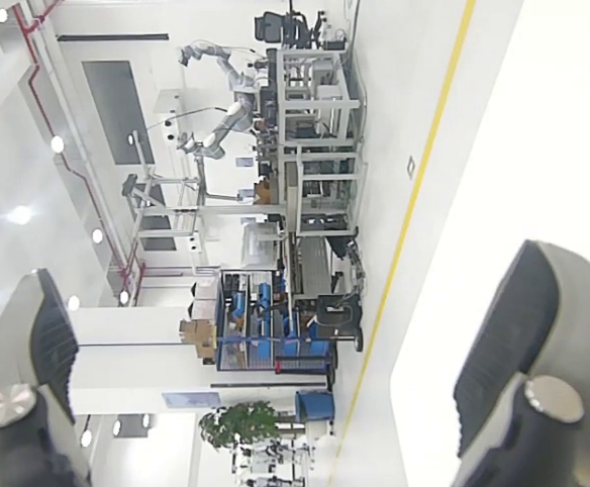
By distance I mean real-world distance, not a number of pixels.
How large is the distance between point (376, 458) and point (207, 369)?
2.677 meters

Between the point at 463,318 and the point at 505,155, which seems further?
the point at 463,318

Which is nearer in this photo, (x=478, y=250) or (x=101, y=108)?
(x=478, y=250)

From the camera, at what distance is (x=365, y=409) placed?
14.243 ft

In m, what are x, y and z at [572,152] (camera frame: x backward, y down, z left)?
(-0.401, -0.079, -0.237)

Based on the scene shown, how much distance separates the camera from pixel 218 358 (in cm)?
565.8

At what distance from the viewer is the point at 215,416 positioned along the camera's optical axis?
6.150 meters

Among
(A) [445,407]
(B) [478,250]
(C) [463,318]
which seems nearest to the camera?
(B) [478,250]

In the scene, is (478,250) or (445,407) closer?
(478,250)

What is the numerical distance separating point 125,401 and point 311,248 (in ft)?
10.781

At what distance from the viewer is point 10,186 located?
4931 mm

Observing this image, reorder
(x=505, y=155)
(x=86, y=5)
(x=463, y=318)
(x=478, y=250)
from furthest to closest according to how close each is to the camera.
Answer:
(x=86, y=5) → (x=463, y=318) → (x=478, y=250) → (x=505, y=155)

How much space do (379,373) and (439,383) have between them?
330.2 centimetres

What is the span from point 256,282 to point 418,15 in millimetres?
3663

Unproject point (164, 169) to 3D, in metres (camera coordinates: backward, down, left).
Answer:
(-5.890, -0.989, 1.763)

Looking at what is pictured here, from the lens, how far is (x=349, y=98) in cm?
423.5

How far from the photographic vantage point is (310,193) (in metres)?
4.906

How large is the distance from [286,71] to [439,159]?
2751 mm

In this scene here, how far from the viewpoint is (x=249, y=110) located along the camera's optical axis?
4508mm

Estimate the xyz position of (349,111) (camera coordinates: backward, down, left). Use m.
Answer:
(-4.388, -1.279, -0.503)

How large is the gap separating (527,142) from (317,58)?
15.512 feet

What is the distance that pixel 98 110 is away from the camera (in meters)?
5.994

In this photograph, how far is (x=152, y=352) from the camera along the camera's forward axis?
5898 mm
